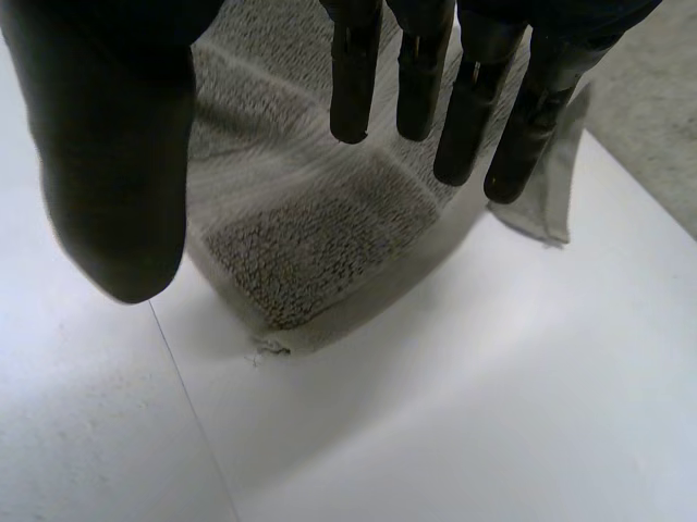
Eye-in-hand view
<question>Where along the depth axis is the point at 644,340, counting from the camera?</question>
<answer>284 millimetres.</answer>
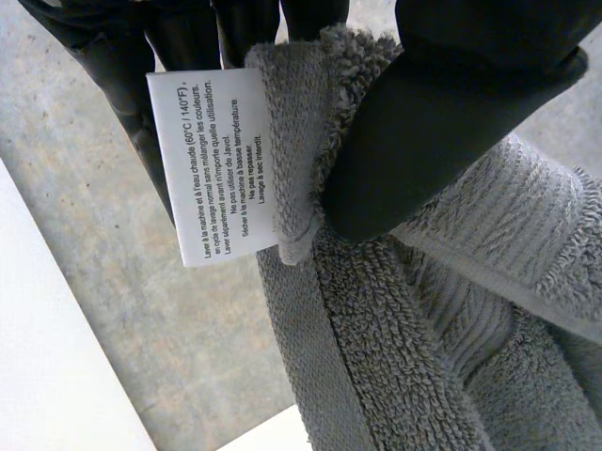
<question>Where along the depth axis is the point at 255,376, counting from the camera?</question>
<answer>727 millimetres.</answer>
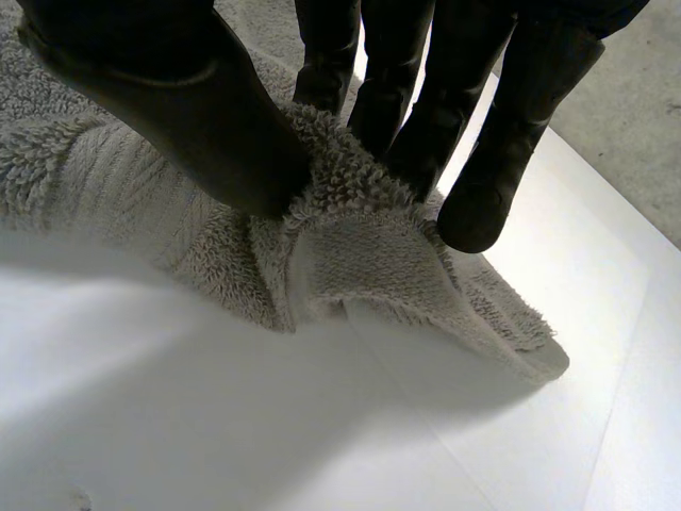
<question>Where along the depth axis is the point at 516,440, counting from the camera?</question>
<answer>182 millimetres.</answer>
